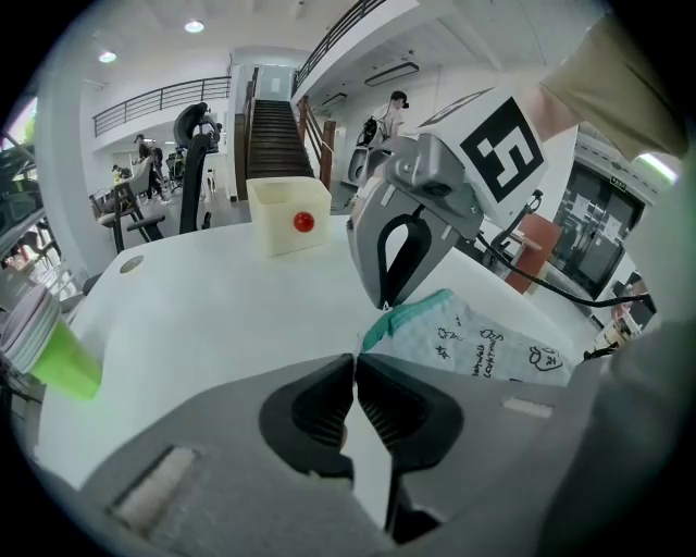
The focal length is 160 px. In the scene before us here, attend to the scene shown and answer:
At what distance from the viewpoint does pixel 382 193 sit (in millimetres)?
103

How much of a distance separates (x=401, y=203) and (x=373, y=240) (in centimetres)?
3.4

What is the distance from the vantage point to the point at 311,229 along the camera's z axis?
0.766ft

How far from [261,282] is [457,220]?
21.7 cm

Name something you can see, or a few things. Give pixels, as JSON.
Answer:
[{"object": "green cup", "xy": [61, 358]}]

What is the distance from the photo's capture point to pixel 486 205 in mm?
94

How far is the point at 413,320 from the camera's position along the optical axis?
151 mm

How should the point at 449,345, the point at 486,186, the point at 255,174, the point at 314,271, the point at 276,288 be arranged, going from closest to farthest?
the point at 486,186
the point at 449,345
the point at 276,288
the point at 314,271
the point at 255,174

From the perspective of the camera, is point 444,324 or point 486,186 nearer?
point 486,186

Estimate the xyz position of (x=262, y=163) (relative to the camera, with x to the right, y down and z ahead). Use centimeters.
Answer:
(-152.8, -190.4, 233.8)

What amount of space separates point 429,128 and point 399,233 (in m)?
0.325

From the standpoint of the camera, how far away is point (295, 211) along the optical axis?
21.5 centimetres

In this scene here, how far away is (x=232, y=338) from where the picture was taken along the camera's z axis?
0.403 ft

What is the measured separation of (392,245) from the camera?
1.081ft

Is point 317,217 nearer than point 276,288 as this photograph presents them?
No

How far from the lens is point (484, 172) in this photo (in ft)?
0.244

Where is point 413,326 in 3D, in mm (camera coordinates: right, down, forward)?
(61, 52, 149)
